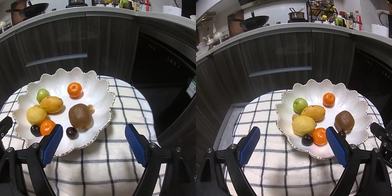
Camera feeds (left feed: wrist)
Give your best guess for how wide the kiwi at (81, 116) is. 55 mm
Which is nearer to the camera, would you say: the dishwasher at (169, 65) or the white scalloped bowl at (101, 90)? The white scalloped bowl
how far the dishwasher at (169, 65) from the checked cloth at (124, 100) 328 mm
